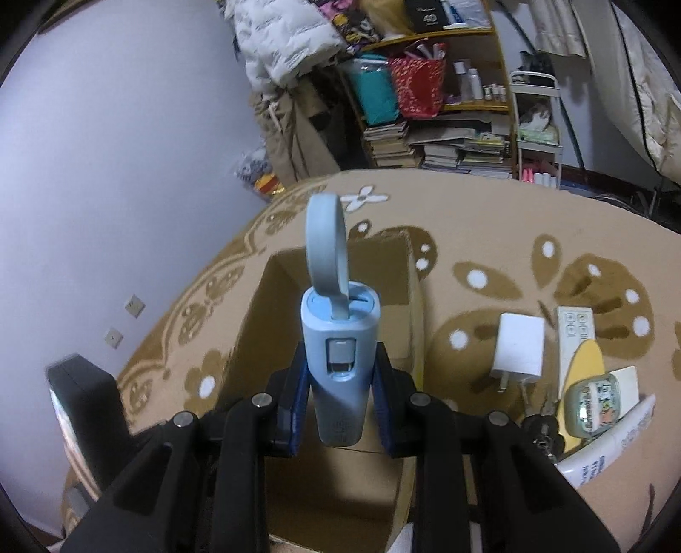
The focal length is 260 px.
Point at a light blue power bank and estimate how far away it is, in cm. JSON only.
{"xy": [339, 362], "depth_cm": 9.4}
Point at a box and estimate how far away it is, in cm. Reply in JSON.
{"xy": [256, 336], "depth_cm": 22.9}
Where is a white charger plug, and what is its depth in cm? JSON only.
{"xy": [517, 349], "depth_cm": 19.7}
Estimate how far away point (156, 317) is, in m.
1.06
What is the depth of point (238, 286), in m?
0.45
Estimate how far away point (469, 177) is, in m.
0.42
